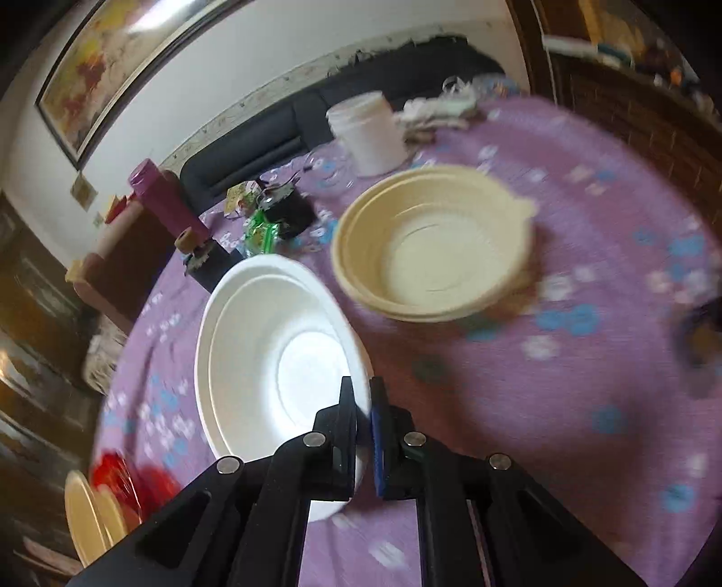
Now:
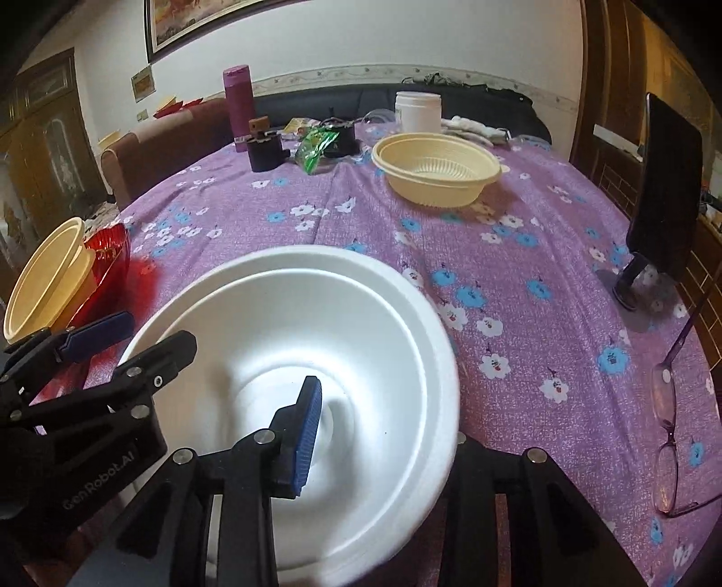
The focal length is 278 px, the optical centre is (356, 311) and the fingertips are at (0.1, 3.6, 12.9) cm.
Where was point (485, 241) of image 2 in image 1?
[535, 361]
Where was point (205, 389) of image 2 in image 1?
out of view
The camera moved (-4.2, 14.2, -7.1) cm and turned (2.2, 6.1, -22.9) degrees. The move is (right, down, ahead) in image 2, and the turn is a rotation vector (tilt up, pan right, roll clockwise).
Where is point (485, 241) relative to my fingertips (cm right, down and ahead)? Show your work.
In image 1: (535, 361)
Lens distortion: too large to triangulate
Depth by eye ≈ 23.2 cm
Right of the camera ≈ 12.0 cm
Down from the camera ≈ -6.5 cm
Offset = (right, down, depth) - fingertips = (12.0, -6.5, 23.2) - (0.1, 3.6, 12.9) = (11.9, -10.1, 10.3) cm
Between the fingers? no
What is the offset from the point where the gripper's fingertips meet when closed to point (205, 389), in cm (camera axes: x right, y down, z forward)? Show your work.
In image 1: out of view, so can't triangulate
Depth by eye ≈ 13.4 cm
Right of the camera ≈ -8.5 cm
Down from the camera ≈ 4.4 cm
Offset = (right, down, depth) - fingertips = (-8.5, 4.4, 13.4) - (0.1, 3.6, 12.9) = (-8.6, 0.8, 0.5) cm
Between the fingers? no
